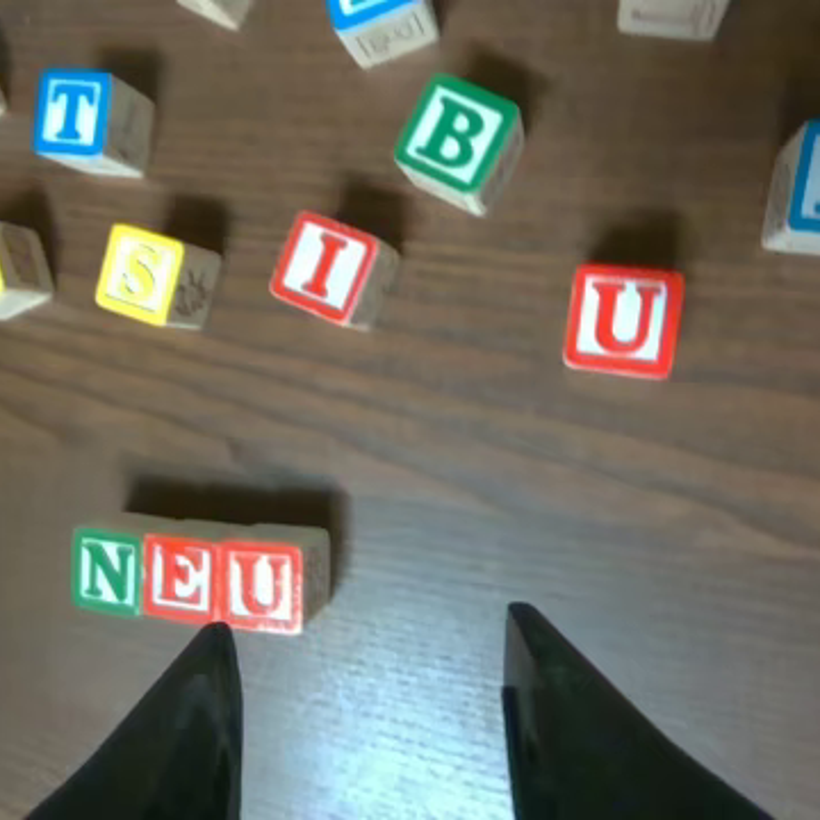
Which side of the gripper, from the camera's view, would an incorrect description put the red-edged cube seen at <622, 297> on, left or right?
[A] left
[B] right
A
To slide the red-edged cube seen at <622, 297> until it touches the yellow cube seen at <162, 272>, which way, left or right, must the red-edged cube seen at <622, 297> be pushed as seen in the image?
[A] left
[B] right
A
